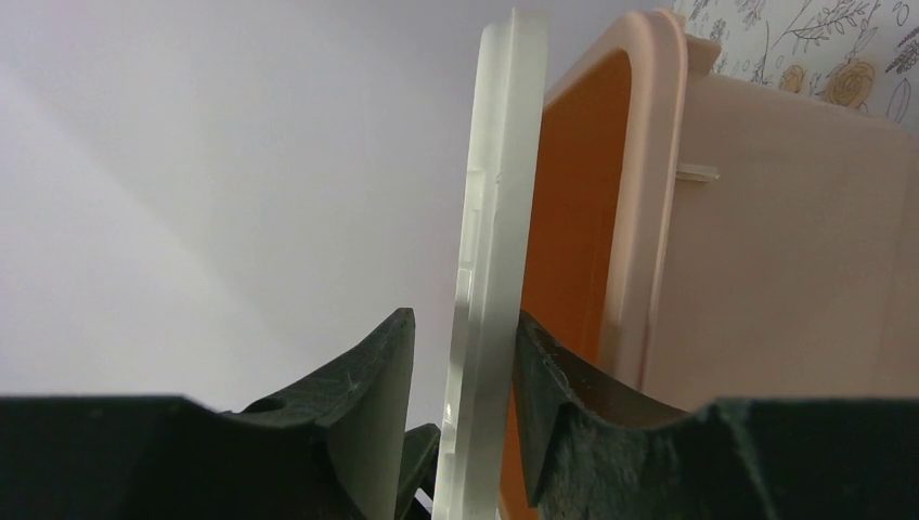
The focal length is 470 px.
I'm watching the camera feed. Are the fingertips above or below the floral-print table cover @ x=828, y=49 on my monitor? Below
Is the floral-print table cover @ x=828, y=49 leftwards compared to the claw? Nope
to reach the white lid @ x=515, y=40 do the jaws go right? Yep
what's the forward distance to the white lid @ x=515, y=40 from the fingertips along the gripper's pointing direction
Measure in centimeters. Around 3.7 cm
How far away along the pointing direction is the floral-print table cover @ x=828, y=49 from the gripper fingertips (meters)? Around 0.162 m
